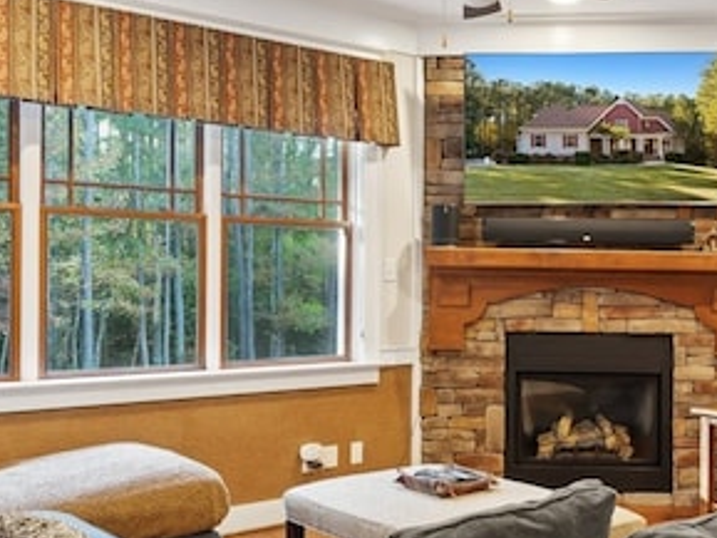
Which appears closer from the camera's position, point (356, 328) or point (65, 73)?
point (65, 73)

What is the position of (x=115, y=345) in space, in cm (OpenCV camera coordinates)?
(-110, 35, 467)

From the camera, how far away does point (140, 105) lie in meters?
4.52

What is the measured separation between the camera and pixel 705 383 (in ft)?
16.4

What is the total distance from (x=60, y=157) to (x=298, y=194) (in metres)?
1.19

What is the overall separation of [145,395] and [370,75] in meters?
1.98

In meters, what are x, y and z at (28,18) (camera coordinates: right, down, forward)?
(-1.34, -1.04, 4.25)

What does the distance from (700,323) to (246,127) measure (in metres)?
2.56

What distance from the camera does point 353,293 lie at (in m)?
5.32

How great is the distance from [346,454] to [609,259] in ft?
5.64

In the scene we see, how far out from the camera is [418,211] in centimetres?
535

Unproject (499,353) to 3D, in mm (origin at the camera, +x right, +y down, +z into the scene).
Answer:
(774, 459, 5232)

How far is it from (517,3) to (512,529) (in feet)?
13.1

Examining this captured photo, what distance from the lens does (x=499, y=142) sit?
5.20 meters

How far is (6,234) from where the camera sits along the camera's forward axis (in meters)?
4.38

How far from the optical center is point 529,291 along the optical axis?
205 inches

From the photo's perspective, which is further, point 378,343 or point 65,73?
point 378,343

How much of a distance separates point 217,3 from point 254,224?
108cm

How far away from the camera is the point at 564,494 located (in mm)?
1529

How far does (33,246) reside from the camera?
4409mm
